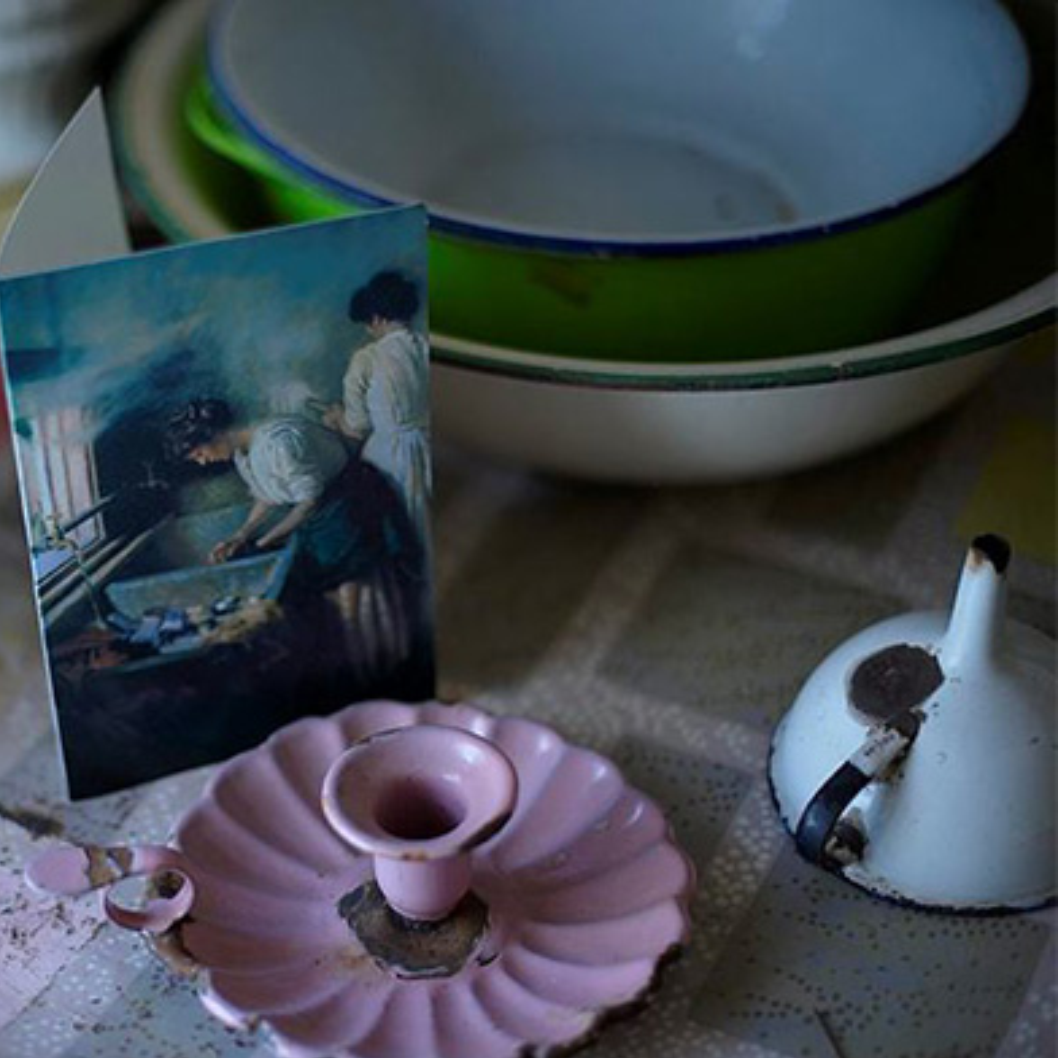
How far is the folded card @ <214, 470> from me, looking through this camera (mm)?
856 mm.
Is it more than 1000 mm from the camera to the pink candlestick holder @ <406, 892>? (yes/no)
No.
At what distance from the camera does the point at <101, 821> appear (mm)?
891 mm.
Say whether the point at <441, 90> is located less than 3000 mm from the camera that shot this. (yes/no)
Yes.
What's the depth to the point at <273, 611> (mm)?
886 mm.
If I'm looking through this camera, how far away is the point at <630, 638> (mm)?
935 mm.
